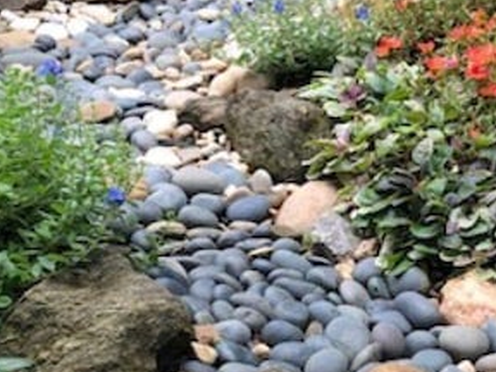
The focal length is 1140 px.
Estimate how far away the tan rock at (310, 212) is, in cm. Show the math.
Endpoints: (277, 233), (330, 184)
Physical size ≈ 22.0 cm
Size in the image = sqrt((330 - 277)^2 + (233 - 184)^2) = 72 px
Depth = focal length * physical size / size in the image = 1140 * 22.0 / 72 = 348.3 cm
